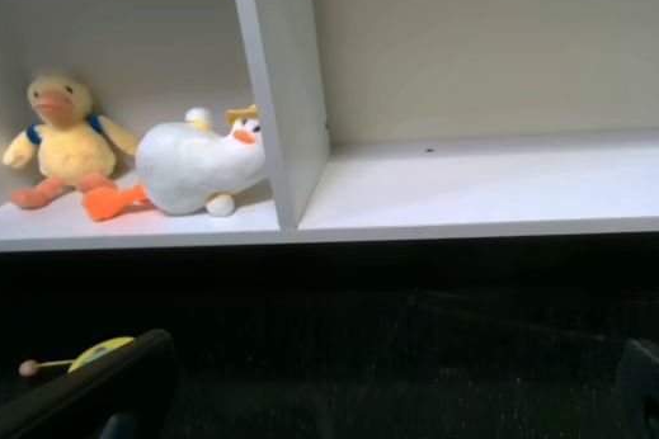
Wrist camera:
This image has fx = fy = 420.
From the camera's view, which side of the white plush duck at pixel (x=201, y=165) should you push, left or right, to slide it toward the yellow plush duck at pixel (x=76, y=155)?
right
Which direction, left or right, would the yellow plush duck at pixel (x=76, y=155) need to go to end up on the other side of the white plush duck at pixel (x=201, y=165) as seen by the camera?
right
